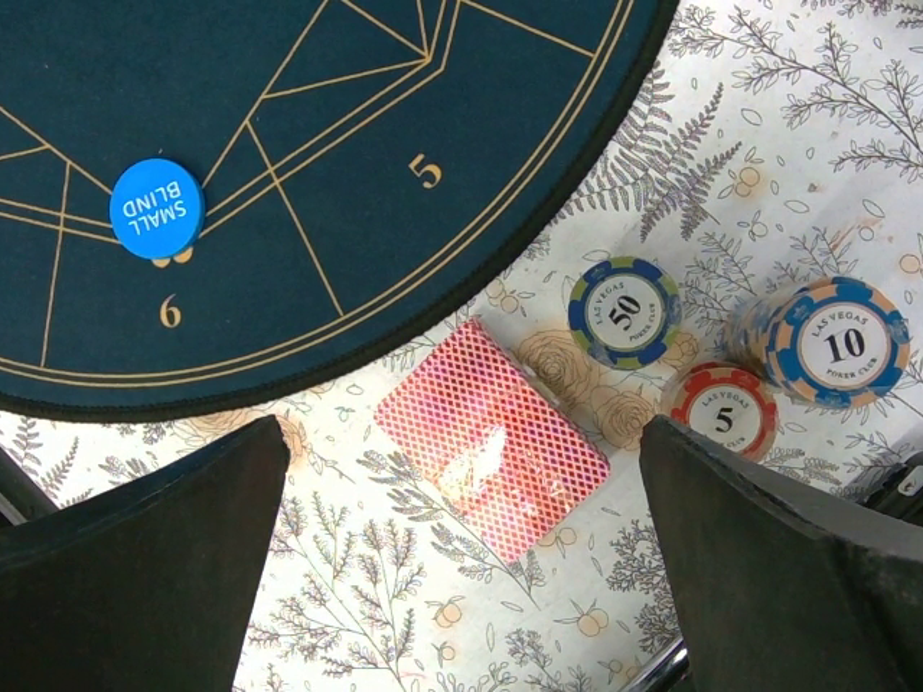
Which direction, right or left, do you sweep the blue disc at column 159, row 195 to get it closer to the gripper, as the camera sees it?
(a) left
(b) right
b
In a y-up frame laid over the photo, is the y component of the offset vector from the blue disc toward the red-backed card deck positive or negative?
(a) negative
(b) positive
a
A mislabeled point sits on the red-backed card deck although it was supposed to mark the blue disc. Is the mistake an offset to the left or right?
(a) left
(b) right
b
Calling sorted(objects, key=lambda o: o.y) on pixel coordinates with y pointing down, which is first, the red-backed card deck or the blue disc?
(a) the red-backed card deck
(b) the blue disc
b
